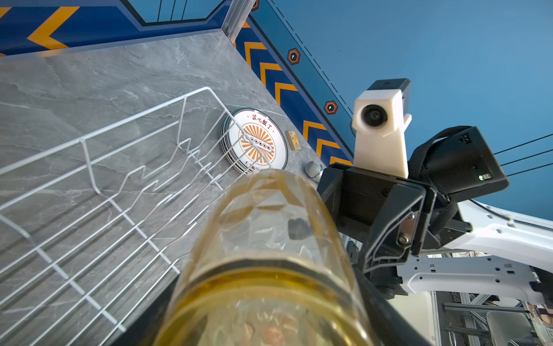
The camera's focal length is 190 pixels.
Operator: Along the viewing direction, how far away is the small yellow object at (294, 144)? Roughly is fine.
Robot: Depth: 61 centimeters.
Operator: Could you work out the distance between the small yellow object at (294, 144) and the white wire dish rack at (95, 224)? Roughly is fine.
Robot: Somewhere around 49 centimeters.
